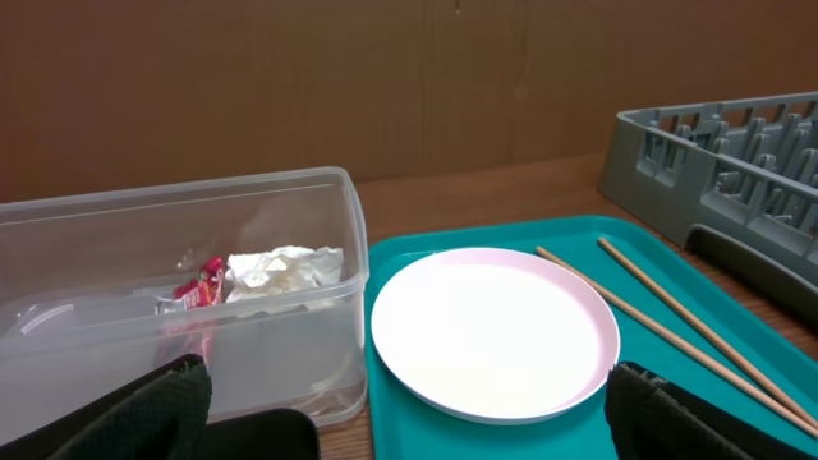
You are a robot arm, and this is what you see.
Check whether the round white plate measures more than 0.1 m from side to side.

yes

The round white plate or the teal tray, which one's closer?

teal tray

